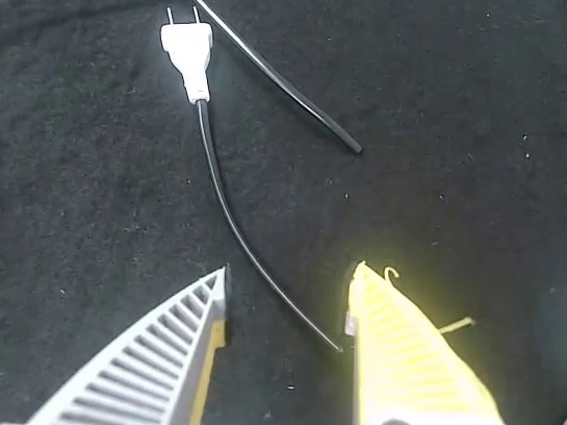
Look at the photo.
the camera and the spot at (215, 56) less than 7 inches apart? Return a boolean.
False
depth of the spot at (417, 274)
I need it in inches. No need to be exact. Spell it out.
Eight inches
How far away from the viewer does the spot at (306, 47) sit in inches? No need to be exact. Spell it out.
Nine inches
